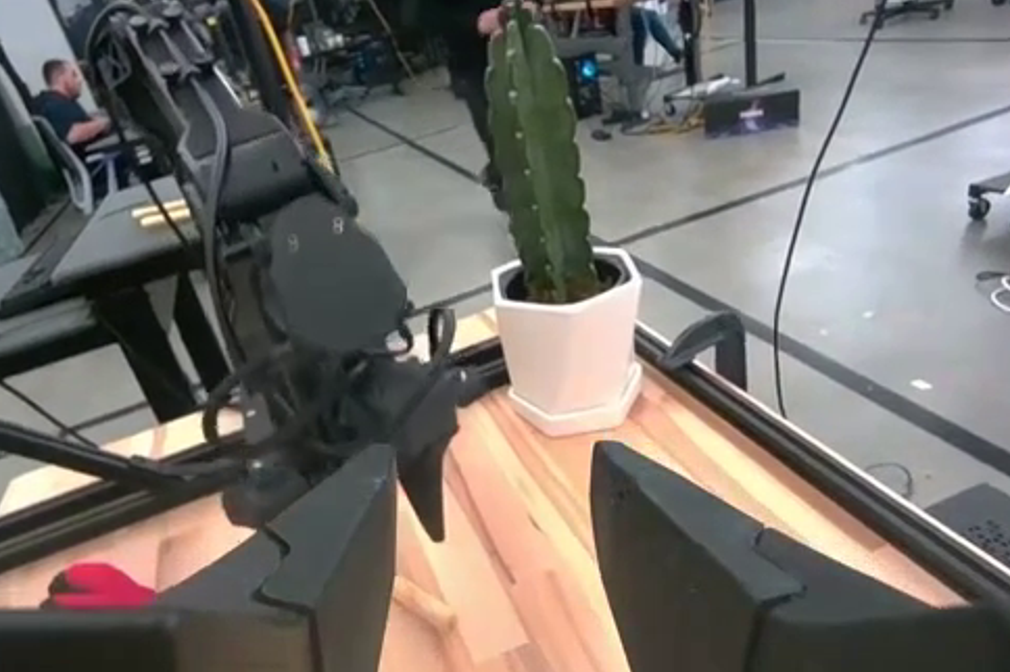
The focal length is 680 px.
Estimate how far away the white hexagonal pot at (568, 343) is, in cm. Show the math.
Physical size ≈ 11.8 cm
Endpoints: (504, 353), (634, 334)
Size in the image = √((634 - 504)² + (353 - 334)²) = 131 px
Distance = focal length × physical size / size in the image = 680 × 11.8 / 131 = 61.3 cm
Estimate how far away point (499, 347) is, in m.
0.78
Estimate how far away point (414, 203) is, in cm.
455.7
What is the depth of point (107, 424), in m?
2.75
